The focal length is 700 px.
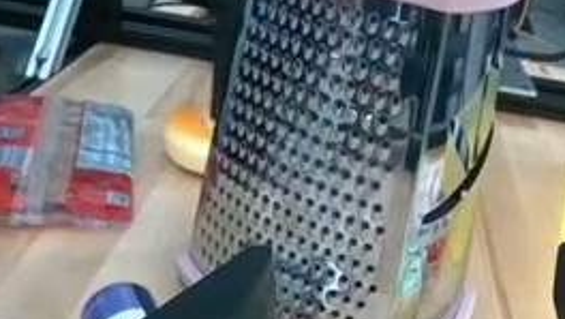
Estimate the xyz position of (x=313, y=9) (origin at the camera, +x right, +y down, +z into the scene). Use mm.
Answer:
(13, -61, 283)

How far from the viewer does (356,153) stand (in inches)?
11.49

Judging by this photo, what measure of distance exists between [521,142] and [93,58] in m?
0.411

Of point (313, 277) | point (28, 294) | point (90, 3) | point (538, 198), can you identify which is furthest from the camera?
point (90, 3)

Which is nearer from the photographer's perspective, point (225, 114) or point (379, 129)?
point (379, 129)

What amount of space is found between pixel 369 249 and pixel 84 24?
0.496 metres

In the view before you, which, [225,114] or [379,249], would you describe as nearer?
[379,249]

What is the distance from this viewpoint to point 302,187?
0.305 m

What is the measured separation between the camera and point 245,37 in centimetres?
31.4

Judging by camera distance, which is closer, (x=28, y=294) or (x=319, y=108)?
(x=319, y=108)

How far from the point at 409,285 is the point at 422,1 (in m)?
0.129

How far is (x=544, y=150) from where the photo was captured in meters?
0.617

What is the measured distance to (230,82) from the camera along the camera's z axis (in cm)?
32.5

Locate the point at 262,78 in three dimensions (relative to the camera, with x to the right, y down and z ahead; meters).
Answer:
(-0.008, -0.036, 0.308)

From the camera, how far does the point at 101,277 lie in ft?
1.308

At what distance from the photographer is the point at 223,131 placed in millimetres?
333

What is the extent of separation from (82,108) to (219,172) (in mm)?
256

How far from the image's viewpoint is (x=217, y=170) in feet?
1.104

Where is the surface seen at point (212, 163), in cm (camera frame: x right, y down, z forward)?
(-3.2, 0.2, 34.1)

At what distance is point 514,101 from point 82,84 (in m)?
0.410

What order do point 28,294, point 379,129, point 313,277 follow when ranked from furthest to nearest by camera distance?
1. point 28,294
2. point 313,277
3. point 379,129

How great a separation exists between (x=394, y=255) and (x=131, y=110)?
0.350 metres

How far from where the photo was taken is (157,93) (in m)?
0.636
